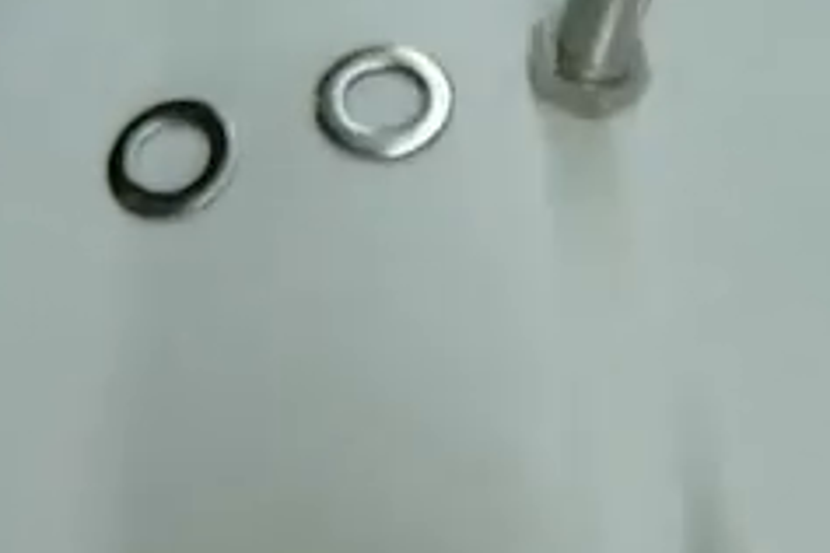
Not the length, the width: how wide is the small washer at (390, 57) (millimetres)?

About 35mm.

